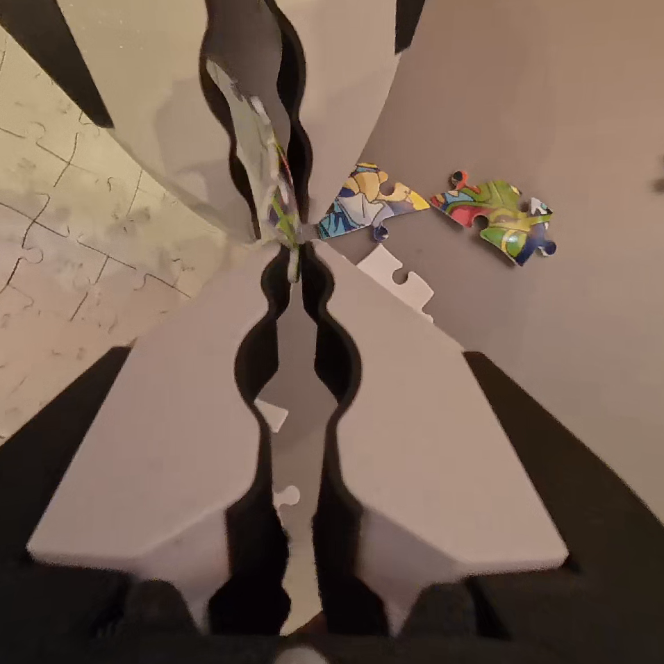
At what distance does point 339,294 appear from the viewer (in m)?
0.110

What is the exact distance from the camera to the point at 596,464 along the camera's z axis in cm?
7.9

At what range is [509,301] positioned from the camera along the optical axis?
0.679ft

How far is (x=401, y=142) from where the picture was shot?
0.671ft

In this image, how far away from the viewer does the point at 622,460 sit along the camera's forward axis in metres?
0.209

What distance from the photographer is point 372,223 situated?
0.202 metres

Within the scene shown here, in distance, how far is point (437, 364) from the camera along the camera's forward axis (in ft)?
0.308

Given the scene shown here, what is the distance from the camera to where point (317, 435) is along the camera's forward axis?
207 mm

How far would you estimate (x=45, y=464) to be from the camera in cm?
7.3

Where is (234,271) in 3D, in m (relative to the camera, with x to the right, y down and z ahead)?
(-0.021, -0.013, 0.114)

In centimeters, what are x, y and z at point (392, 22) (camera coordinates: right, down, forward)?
(1.2, -6.6, 11.6)
